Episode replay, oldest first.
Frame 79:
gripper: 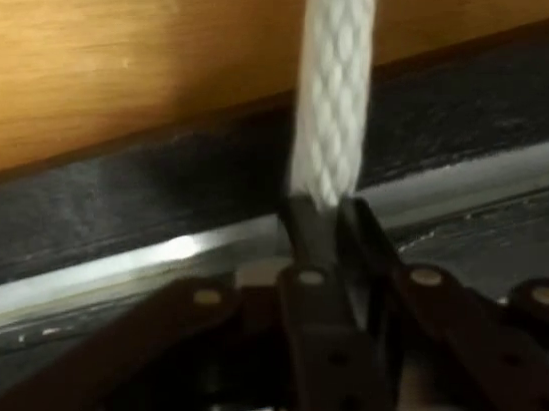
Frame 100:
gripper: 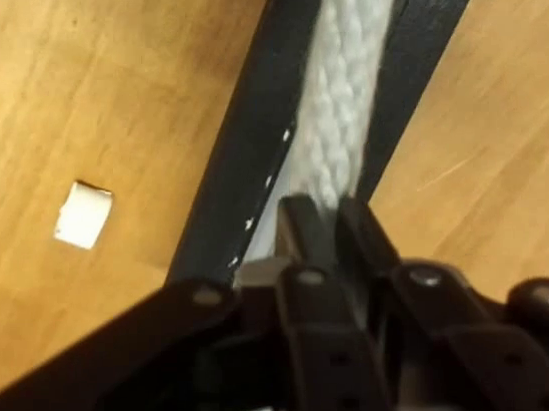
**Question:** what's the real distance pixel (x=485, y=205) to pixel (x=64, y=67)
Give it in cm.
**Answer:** About 22.1 cm.

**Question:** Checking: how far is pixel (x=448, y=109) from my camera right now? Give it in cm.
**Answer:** About 35.7 cm.

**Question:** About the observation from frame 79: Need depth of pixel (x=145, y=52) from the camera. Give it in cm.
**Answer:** About 22.8 cm.

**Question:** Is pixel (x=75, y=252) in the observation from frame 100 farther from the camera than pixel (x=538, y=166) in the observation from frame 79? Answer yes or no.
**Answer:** Yes.

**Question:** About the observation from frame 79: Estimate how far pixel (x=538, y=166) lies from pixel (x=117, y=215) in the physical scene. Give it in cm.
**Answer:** About 10.9 cm.

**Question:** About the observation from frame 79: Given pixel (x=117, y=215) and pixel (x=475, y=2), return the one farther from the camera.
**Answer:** Pixel (x=475, y=2).

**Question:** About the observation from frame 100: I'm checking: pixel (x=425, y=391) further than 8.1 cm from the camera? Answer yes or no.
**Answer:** Yes.

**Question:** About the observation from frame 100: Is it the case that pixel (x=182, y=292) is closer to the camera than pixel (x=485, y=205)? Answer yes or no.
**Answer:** Yes.

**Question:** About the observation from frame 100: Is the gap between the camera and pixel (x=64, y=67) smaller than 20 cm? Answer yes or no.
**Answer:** No.

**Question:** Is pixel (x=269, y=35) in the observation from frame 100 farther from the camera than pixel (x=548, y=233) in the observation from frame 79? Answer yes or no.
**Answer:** Yes.

